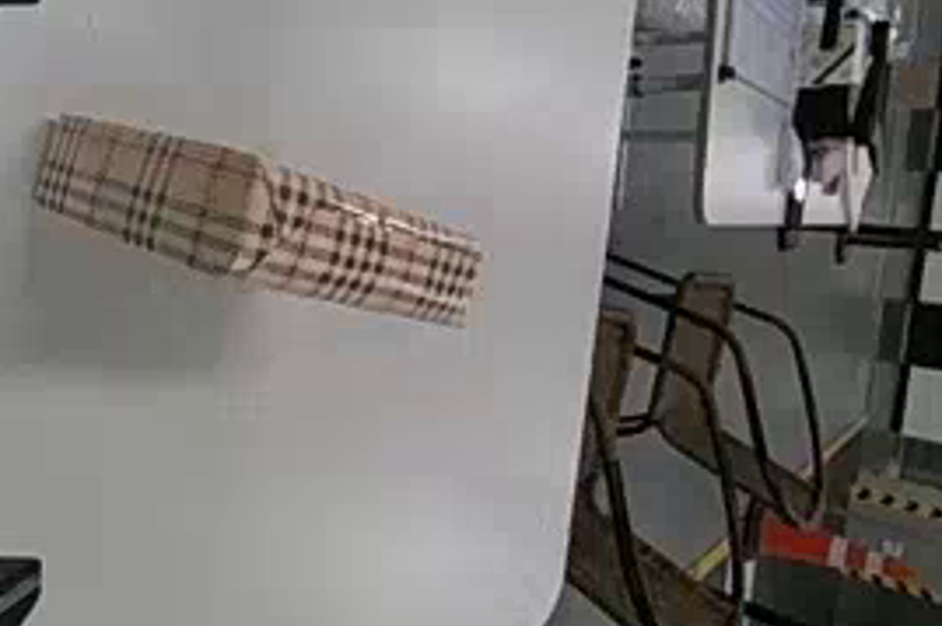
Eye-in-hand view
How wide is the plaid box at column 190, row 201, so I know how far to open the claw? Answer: Approximately 0.027 meters.
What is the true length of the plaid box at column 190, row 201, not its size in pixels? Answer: Approximately 0.140 meters.
